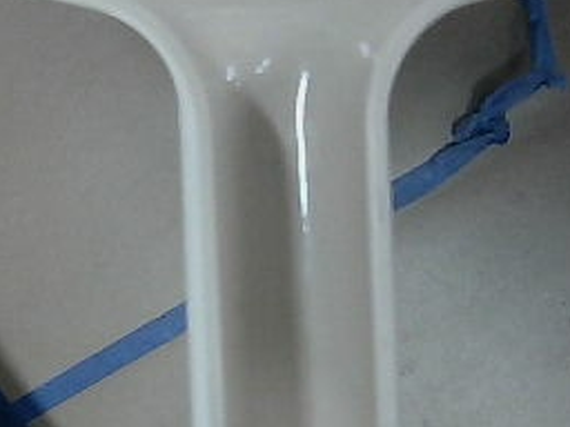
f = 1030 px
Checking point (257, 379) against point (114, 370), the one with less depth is point (257, 379).
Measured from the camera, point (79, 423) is 380 mm away.
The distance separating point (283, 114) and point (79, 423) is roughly 255 mm.
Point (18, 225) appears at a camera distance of 361 mm.
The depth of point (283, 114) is 156 mm.
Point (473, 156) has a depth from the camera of 353 mm.
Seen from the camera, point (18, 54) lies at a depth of 345 mm.
